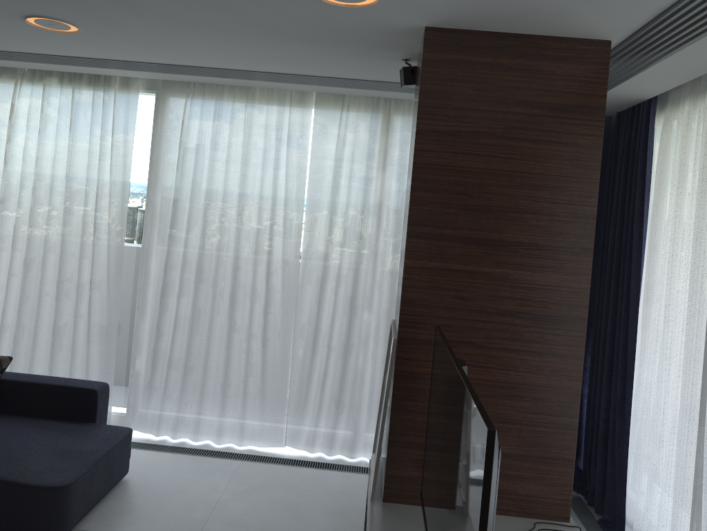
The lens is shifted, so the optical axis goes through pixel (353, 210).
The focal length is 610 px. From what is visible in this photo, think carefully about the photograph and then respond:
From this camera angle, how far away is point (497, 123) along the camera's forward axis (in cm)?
261

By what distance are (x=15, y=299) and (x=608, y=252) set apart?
4.20m

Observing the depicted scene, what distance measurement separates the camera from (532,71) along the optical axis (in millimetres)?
2605

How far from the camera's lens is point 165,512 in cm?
334

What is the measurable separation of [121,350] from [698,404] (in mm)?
3758

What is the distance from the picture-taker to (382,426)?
2.61 meters

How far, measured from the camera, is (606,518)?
12.0 feet

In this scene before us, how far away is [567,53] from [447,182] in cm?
75

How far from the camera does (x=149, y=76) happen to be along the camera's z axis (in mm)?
4257

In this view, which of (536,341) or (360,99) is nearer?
(536,341)

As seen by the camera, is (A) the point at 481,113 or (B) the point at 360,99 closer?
(A) the point at 481,113

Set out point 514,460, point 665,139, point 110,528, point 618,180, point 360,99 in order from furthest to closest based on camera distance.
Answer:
1. point 360,99
2. point 618,180
3. point 665,139
4. point 110,528
5. point 514,460

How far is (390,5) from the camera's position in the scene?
2416 mm

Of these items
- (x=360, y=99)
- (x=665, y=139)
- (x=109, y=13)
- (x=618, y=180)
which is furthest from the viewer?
(x=360, y=99)

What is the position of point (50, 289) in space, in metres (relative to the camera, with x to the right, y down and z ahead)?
(-2.23, 0.58, 4.49)

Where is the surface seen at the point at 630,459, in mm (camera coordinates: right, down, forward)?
(1673, 1501, 3689)

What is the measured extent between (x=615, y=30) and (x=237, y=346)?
3.16m

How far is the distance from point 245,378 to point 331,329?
702mm

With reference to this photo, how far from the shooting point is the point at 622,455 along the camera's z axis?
3621 millimetres

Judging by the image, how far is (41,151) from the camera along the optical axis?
4.44 metres

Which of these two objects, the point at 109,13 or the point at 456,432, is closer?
the point at 456,432

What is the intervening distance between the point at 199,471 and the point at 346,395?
1087 mm

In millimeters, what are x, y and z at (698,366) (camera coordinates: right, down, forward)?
(1707, 766, 3018)
